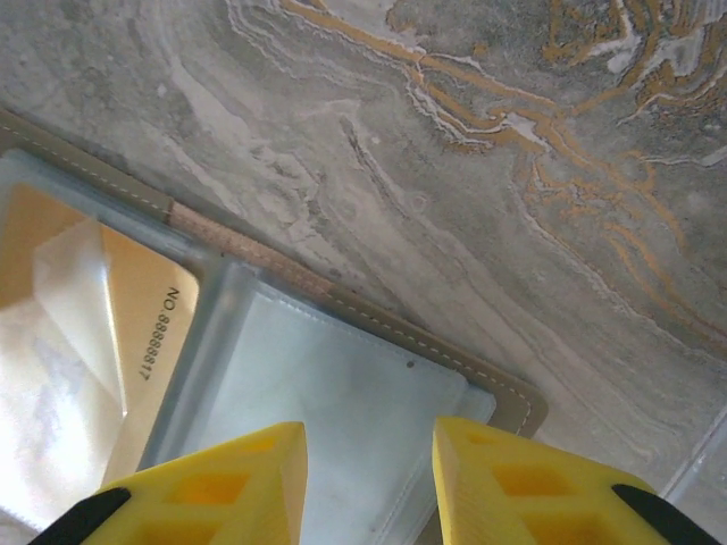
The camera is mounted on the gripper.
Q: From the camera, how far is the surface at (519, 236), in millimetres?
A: About 100mm
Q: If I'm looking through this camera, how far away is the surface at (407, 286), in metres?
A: About 0.106m
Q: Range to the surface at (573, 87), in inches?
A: About 3.6in
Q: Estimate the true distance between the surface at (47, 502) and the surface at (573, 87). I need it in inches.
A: About 6.5in
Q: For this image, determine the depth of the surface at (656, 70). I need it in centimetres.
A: About 8.9cm
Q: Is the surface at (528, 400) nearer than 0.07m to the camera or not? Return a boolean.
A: False
